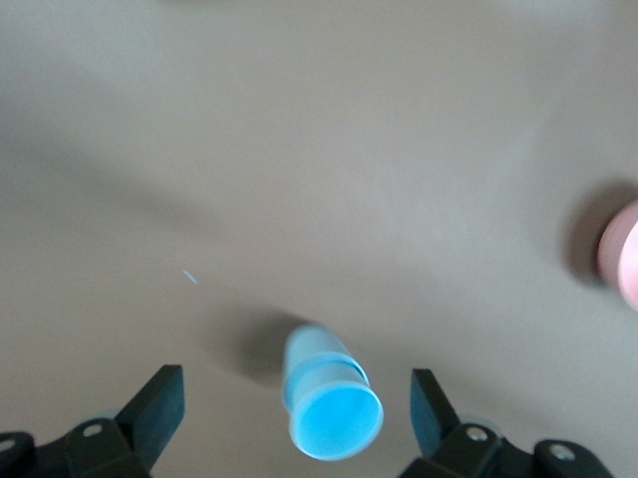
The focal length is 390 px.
distance the spot at pixel <109, 130> and the spot at pixel <360, 78>
Answer in inches. Use a full sentence.
The spot at pixel <109, 130> and the spot at pixel <360, 78> are 9.3 inches apart.

Pick the farther one: the spot at pixel <113, 423> or the spot at pixel <109, 130>. Use a full sentence.
Of the spot at pixel <113, 423> and the spot at pixel <109, 130>, the camera is farther from the spot at pixel <109, 130>.

camera to the spot at pixel <155, 96> distance pls
Answer in inches. Use a full sentence.
The spot at pixel <155, 96> sits 13.4 inches from the camera.

